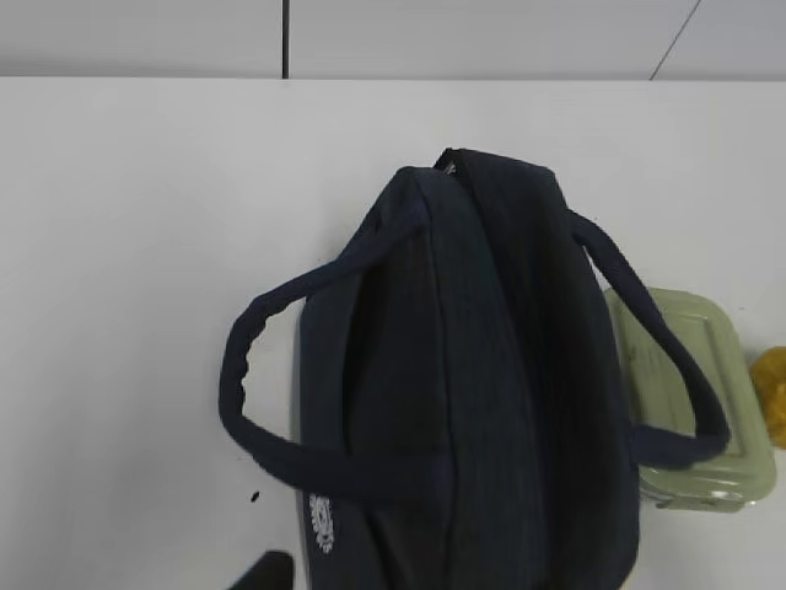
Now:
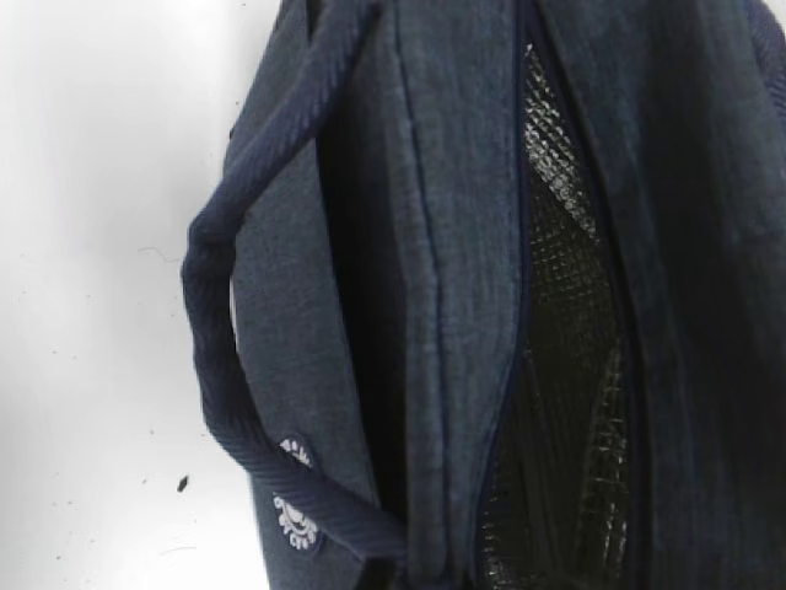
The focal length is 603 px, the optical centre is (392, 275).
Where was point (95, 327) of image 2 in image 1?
[210, 382]
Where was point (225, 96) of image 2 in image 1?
[317, 248]
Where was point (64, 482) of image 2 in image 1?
[170, 484]
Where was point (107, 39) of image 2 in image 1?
[249, 210]
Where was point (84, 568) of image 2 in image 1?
[171, 549]
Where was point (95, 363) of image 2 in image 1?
[205, 405]
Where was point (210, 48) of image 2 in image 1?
[312, 220]
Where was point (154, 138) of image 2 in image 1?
[268, 269]
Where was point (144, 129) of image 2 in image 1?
[263, 263]
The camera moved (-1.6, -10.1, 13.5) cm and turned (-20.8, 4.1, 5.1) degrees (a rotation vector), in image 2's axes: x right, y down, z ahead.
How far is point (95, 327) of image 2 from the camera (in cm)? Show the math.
In image 1: (210, 382)
Lens distortion: small
Without the rotation = (210, 382) rotated by (20.8, -4.1, -5.1) degrees = (163, 179)
Disparity in y = 179 - 327 = -148 px
Pixels from centre = 179 - 275 = -96 px
Depth = (focal length · move down - pixels from centre · move ahead) / disparity = (603 · (-10.1) - (-96) · 13.5) / (-148) = (-6090.3 - (-1296)) / (-148) = -4794.3 / (-148) = 32.4 cm
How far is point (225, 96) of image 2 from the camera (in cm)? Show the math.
In image 1: (317, 248)
Lens distortion: small
Without the rotation = (317, 248) rotated by (20.8, -4.1, -5.1) degrees = (251, 23)
Disparity in y = 23 - 96 = -73 px
Pixels from centre = 23 - 275 = -252 px
Depth = (focal length · move down - pixels from centre · move ahead) / disparity = (603 · (-10.1) - (-252) · 13.5) / (-73) = (-6090.3 - (-3402)) / (-73) = -2688.3 / (-73) = 36.8 cm
